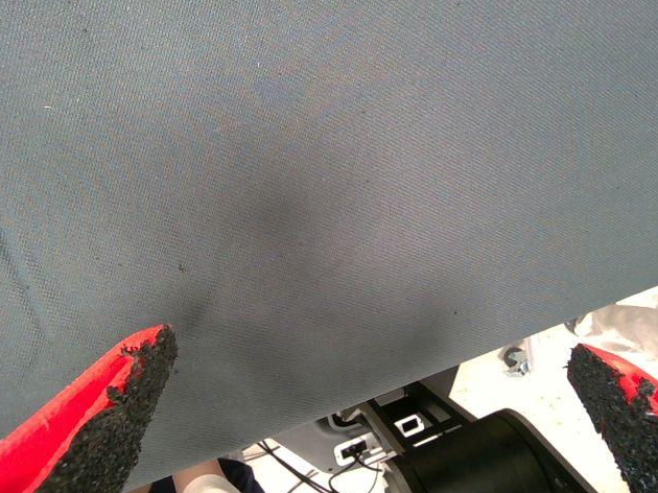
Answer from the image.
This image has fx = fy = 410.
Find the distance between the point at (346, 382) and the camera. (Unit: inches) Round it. 7 inches
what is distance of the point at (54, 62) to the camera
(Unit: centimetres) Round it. 11 centimetres
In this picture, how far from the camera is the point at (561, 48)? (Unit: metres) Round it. 0.15 metres
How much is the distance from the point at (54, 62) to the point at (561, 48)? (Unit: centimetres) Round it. 17 centimetres
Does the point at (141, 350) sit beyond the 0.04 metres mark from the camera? yes
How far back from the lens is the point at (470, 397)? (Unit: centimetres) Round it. 125 centimetres
